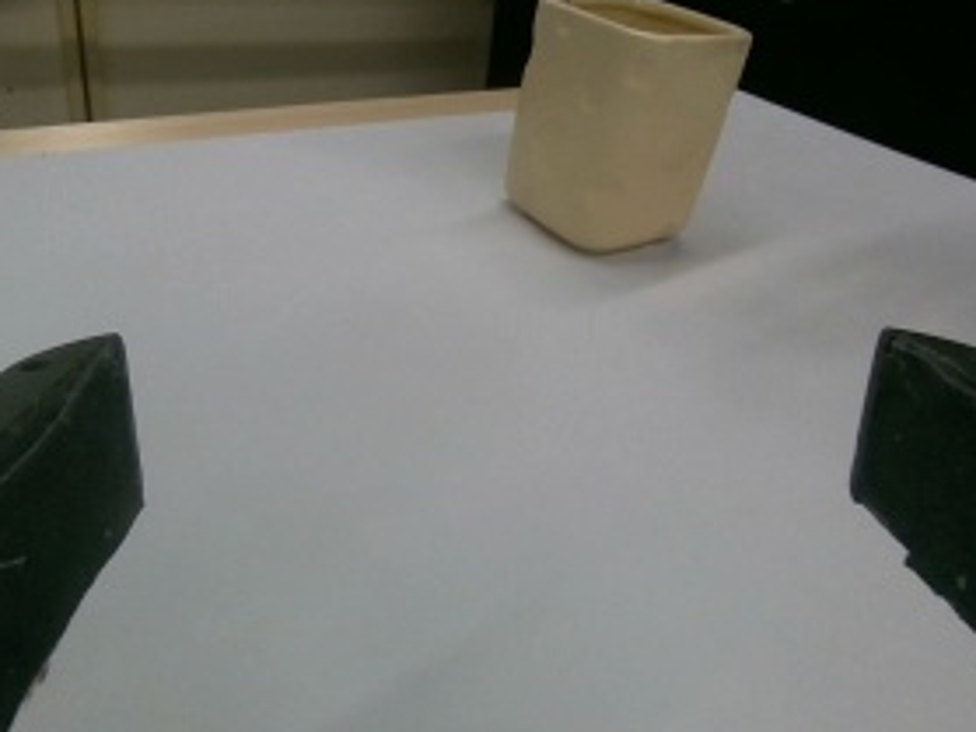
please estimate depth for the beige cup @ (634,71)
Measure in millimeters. The beige cup @ (634,71) sits about 328 millimeters away.
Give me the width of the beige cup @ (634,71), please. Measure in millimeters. 99 millimeters or so.
